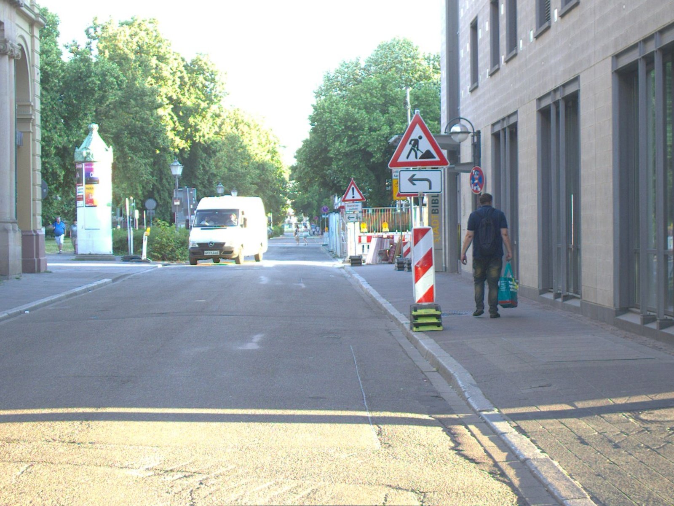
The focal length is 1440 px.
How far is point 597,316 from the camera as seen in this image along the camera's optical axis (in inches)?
804

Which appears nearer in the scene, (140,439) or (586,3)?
(140,439)

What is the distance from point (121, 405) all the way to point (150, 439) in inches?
69.7

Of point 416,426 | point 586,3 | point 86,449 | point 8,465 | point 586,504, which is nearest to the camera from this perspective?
point 586,504

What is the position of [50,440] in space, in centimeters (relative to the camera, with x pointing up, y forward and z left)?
(-134, 1038, 206)

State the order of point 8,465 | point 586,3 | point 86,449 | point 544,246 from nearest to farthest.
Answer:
point 8,465
point 86,449
point 586,3
point 544,246

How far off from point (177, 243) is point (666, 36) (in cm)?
4357

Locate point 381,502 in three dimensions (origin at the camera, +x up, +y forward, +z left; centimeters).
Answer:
(-139, 810, -25)

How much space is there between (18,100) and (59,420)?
83.3ft

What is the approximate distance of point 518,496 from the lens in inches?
332

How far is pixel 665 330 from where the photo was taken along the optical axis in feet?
54.2

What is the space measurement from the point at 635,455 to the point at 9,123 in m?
28.1

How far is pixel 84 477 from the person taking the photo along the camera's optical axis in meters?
8.83

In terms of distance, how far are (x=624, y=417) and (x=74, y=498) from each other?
4813 millimetres

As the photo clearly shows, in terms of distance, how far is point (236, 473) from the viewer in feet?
29.4

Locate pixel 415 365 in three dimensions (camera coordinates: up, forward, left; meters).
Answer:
(-1.25, 16.09, -0.87)

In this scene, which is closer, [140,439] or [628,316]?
[140,439]

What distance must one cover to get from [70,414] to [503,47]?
2037 centimetres

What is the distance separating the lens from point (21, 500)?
8.00 metres

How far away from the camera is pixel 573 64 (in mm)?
22019

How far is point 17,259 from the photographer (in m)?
35.4

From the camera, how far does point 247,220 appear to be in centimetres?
5205

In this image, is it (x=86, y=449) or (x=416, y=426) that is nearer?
(x=86, y=449)
